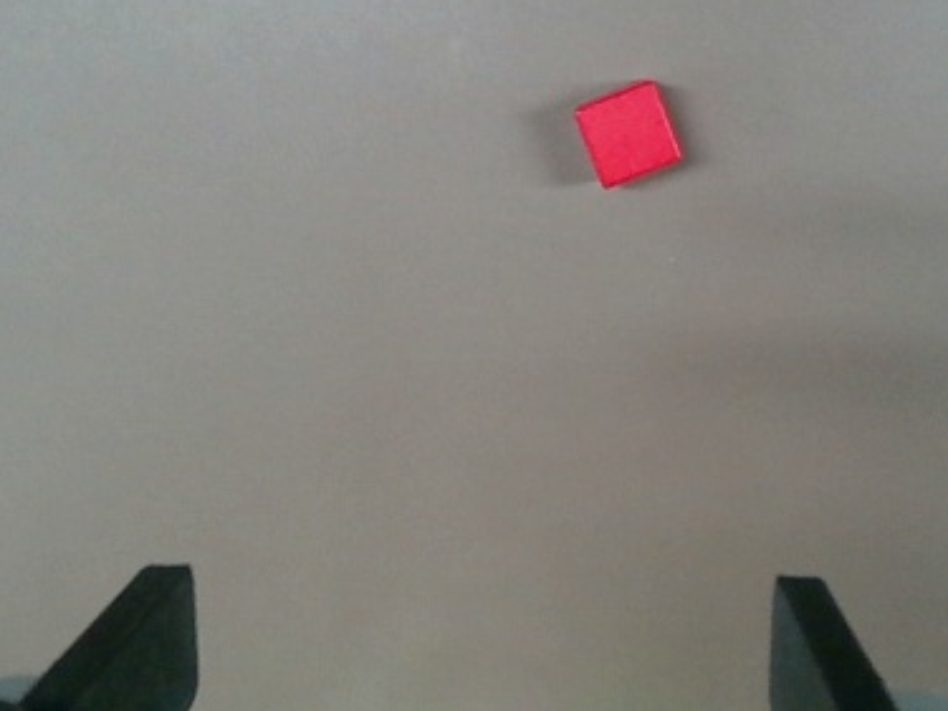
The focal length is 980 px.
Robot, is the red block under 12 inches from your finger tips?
no
